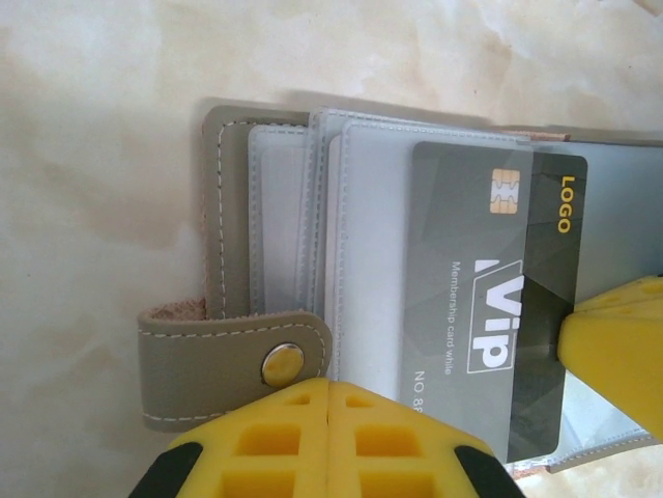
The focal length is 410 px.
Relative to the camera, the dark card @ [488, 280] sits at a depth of one hundred six millimetres.
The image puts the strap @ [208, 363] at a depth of seventy-seven millimetres.
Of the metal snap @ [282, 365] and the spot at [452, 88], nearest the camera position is the metal snap @ [282, 365].
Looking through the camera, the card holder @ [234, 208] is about ninety-two millimetres away.
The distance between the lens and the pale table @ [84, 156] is eighty-three millimetres.
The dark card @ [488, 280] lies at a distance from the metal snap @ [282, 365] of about fifty-nine millimetres.
